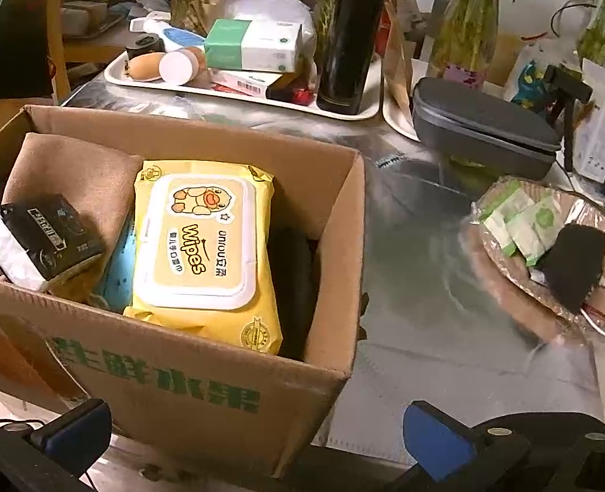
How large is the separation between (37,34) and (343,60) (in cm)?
63.6

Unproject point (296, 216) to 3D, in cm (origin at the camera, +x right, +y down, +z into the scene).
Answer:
(-0.4, -2.2, 32.7)

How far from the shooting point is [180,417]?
0.232 meters

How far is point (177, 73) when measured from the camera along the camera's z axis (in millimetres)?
606

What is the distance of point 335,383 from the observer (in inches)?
7.08

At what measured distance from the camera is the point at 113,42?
0.945 m

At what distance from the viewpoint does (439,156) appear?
0.609 m

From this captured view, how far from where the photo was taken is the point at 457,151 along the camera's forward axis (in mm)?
556

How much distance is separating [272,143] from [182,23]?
0.566m

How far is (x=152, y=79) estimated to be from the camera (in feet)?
2.068

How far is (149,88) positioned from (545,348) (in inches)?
25.16

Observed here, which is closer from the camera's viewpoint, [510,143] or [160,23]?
[510,143]

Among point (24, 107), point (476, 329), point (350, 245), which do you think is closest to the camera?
point (350, 245)

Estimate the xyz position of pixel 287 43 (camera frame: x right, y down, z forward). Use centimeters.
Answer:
(-1.5, -28.6, 58.9)

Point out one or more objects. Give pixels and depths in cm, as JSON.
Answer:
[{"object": "basket", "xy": [559, 293], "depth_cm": 43.1}, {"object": "yellow wipes pack", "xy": [203, 246], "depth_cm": 23.7}, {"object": "open cardboard box", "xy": [170, 389], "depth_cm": 21.0}, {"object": "black mask", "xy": [577, 257], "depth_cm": 43.4}, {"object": "brown drawstring pouch", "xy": [75, 174], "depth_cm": 28.0}, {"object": "small black packet", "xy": [39, 240], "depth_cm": 20.5}]

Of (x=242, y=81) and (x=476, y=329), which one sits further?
(x=242, y=81)

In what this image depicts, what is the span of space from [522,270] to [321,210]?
28.4cm

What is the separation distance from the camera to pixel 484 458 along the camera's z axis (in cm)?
7.5
